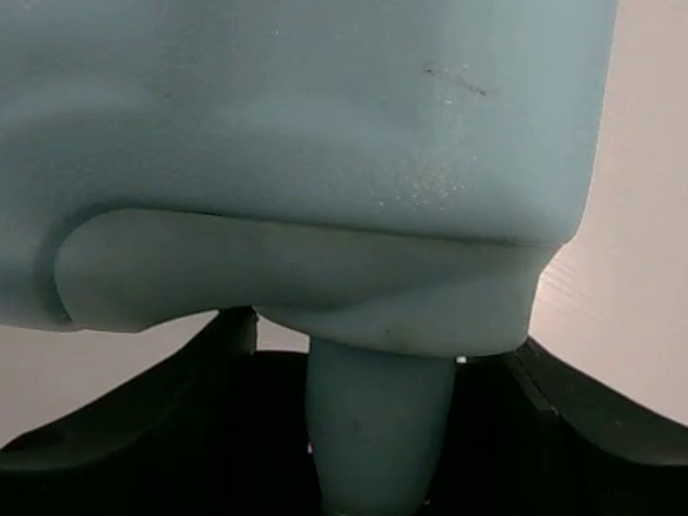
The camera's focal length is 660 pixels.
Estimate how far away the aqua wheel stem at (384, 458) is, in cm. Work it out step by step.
Real size ≈ 2.0 cm
Edges: (314, 448), (436, 466)
Size in the image = √((436 − 314)² + (466 − 448)²) = 123 px
Depth = focal length × real size ÷ size in the image = 660 × 2.0 ÷ 123 = 10.7 cm
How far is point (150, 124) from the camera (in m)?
0.083
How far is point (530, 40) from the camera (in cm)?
7.9
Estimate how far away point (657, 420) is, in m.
0.079
